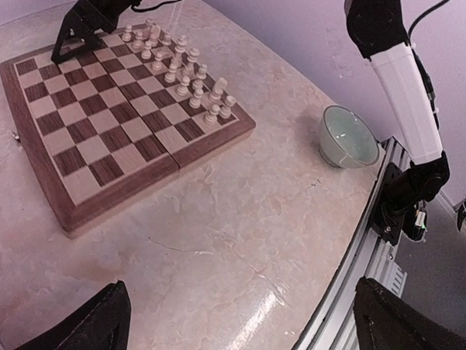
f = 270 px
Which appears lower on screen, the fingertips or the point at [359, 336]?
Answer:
the point at [359, 336]
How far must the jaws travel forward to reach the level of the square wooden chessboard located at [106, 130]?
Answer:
21.8 centimeters
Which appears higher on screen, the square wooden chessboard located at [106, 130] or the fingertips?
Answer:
the square wooden chessboard located at [106, 130]
